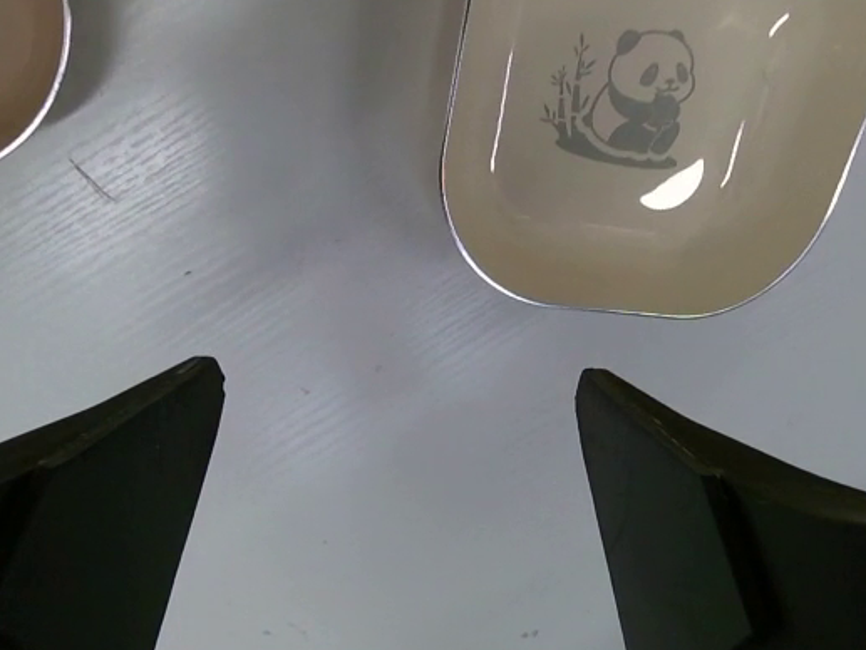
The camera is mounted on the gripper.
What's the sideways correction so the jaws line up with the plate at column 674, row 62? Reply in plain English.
It's 9.6cm right.
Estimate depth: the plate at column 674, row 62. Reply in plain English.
Roughly 23.6cm from the viewpoint.
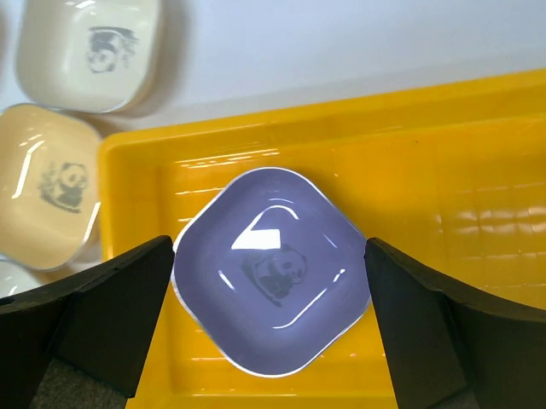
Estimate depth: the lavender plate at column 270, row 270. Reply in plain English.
Roughly 29.0cm from the viewpoint.
